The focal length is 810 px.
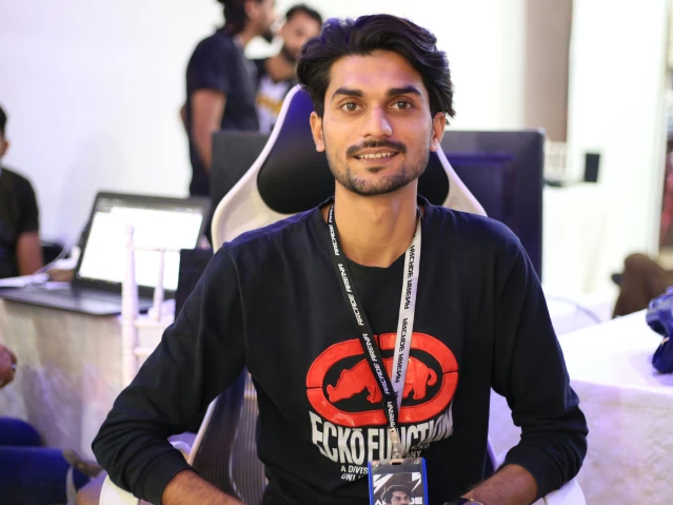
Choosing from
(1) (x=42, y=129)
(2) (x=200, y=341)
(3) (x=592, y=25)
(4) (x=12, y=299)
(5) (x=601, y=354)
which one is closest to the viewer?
(2) (x=200, y=341)

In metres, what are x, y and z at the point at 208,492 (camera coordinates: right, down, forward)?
(-0.17, 0.33, 1.10)

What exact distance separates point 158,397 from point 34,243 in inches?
86.2

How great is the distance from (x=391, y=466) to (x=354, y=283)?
0.27 metres

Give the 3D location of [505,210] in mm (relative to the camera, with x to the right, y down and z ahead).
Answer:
(371, -93, 1767)

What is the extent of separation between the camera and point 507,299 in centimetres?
122

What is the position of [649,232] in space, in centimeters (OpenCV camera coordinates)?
(227, -15, 579)

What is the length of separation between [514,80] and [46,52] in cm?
350

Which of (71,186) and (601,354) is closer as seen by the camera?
(601,354)

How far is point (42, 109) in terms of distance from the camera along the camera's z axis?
383cm

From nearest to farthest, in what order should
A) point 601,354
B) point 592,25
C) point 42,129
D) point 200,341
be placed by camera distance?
1. point 200,341
2. point 601,354
3. point 42,129
4. point 592,25

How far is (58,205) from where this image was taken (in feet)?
13.0

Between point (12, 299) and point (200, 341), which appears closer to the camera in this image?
point (200, 341)

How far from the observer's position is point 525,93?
608 cm

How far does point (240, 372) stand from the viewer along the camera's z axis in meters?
1.26

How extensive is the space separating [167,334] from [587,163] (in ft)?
14.6

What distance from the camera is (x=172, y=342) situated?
1.18 meters

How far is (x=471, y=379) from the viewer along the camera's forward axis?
1217 millimetres

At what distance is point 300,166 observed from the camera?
5.06 feet

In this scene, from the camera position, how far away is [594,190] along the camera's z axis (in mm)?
4767

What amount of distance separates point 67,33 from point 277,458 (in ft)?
10.6

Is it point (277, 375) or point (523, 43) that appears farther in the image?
point (523, 43)

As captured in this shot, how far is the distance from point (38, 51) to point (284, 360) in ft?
10.2
